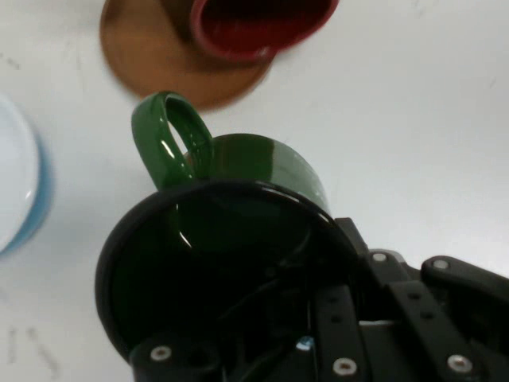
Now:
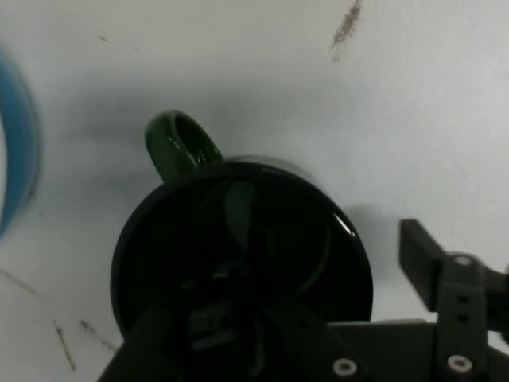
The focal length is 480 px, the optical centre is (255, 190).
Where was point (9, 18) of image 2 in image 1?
[57, 128]
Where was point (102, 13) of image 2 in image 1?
[111, 141]
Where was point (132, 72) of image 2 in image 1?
[116, 177]
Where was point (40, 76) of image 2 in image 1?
[62, 164]
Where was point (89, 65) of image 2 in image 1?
[92, 166]
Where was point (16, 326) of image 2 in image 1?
out of view
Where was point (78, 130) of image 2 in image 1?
[71, 201]
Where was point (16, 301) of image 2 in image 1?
out of view
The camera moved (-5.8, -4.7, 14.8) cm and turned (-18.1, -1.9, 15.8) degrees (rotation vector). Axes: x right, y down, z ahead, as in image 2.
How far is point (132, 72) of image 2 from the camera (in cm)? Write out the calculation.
Match in image 1: (116, 177)
Lens distortion: small
Without the rotation = (116, 177) rotated by (18.1, 1.9, -15.8) degrees = (107, 61)
Parallax in x = 107 - 132 = -25 px
Pixels from centre = 107 - 255 = -148 px
Depth = (focal length * move right - pixels from centre * move ahead) / parallax = (480 * (-5.8) - (-148) * 14.8) / (-25) = (-2784 - (-2190.4)) / (-25) = -593.6 / (-25) = 23.7 cm
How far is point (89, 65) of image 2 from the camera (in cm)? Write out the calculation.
Match in image 1: (92, 166)
Lens distortion: small
Without the rotation = (92, 166) rotated by (18.1, 1.9, -15.8) degrees = (80, 56)
Parallax in x = 80 - 89 = -9 px, too small to triangulate
Estimated depth ≈ 24.3 cm
